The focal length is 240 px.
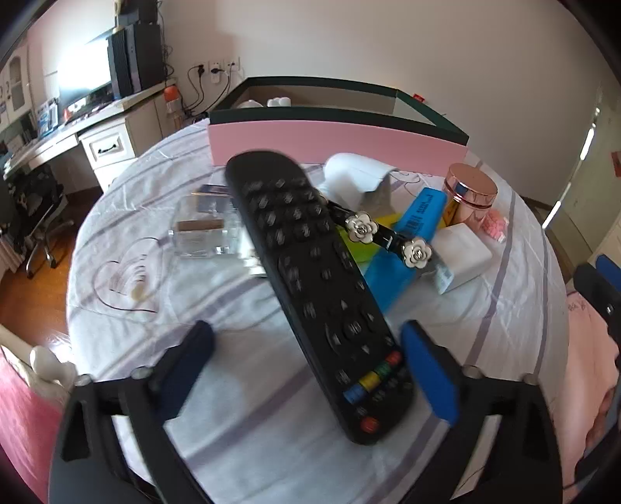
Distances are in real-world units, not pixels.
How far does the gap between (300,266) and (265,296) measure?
0.131 feet

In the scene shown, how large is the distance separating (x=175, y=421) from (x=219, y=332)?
5.2 cm

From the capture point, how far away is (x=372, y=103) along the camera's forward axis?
0.368 m

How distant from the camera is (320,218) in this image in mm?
110

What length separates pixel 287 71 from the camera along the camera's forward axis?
98.4 cm

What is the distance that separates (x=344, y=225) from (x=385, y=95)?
1.287 feet

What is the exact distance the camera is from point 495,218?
165mm

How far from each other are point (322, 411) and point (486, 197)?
175mm

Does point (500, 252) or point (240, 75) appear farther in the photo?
point (240, 75)

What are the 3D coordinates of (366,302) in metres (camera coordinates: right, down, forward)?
(0.026, 0.020, 0.098)

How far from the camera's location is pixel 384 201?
6.21 inches

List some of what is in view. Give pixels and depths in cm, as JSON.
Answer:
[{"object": "black remote control", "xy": [311, 271], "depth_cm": 9.7}, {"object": "white block", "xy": [462, 248], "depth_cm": 13.4}, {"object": "rose-gold jar", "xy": [470, 190], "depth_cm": 13.7}, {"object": "black hair clip", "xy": [363, 227], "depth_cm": 11.6}, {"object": "shallow pink box", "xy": [330, 140], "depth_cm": 20.9}, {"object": "blue bar", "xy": [419, 217], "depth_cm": 13.6}]

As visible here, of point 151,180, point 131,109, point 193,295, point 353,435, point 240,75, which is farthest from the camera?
point 240,75

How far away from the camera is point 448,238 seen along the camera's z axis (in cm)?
14.0

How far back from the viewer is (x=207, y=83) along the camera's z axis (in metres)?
0.963

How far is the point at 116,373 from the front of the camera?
8.7 centimetres

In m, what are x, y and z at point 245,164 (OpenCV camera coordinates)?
(-0.029, -0.046, 0.111)

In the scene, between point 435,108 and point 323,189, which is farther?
point 435,108
